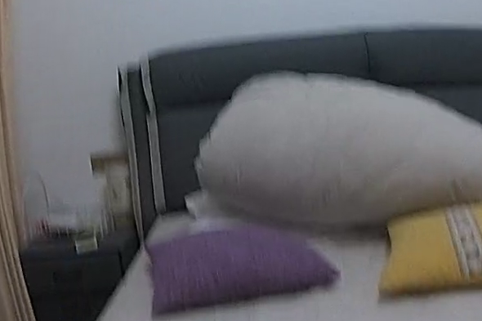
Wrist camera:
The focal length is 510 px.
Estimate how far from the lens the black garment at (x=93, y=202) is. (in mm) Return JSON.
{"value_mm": null}
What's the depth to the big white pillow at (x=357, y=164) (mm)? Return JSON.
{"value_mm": 1449}
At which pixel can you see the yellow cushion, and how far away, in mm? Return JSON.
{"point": [471, 250], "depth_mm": 1011}
